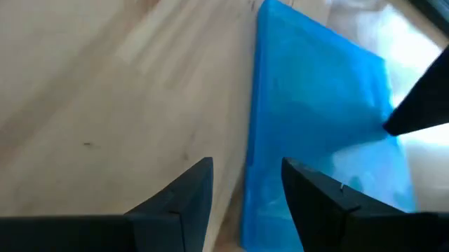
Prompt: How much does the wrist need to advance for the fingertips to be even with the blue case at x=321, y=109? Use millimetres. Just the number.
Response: 63

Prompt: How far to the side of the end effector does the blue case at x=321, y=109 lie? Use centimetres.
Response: 5.8 to the right

